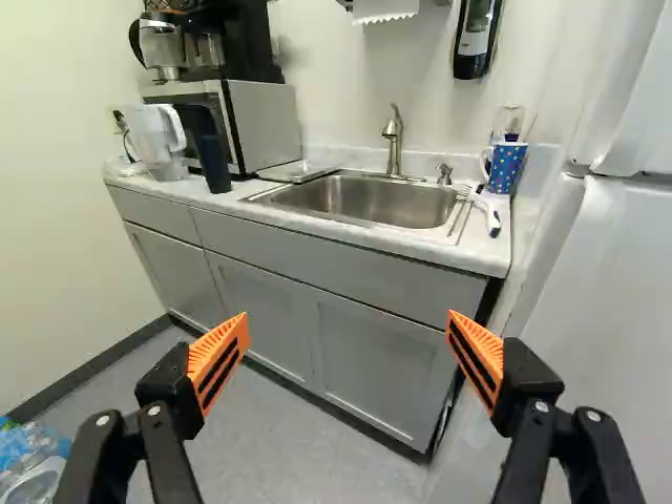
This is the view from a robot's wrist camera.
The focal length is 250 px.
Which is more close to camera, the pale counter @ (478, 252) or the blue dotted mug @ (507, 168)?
the pale counter

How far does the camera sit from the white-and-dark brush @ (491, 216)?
57.2 centimeters

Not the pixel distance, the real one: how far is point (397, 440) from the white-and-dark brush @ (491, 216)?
85.9 centimeters

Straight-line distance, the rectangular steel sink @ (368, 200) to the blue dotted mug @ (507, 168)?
46.0 centimeters

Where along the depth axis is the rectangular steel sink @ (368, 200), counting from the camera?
97.5 centimeters

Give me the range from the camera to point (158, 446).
9.0 centimeters

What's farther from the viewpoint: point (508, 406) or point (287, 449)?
point (287, 449)

